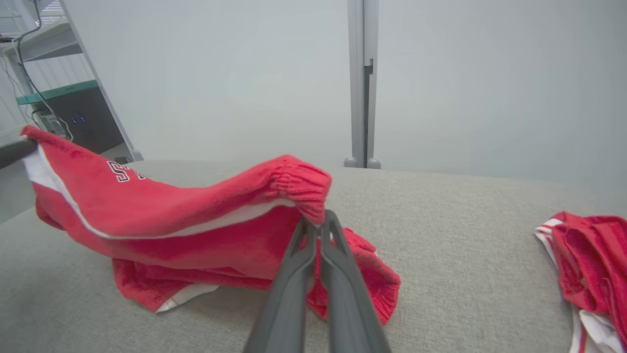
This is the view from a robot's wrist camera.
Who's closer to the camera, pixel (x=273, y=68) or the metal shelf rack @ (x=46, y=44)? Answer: pixel (x=273, y=68)
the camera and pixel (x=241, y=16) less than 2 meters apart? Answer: yes
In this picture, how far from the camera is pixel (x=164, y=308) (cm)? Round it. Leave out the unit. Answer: 21
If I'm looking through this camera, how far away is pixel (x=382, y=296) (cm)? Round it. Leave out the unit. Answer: 17
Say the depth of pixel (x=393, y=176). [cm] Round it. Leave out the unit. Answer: 38
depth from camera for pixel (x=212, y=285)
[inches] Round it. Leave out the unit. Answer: 8
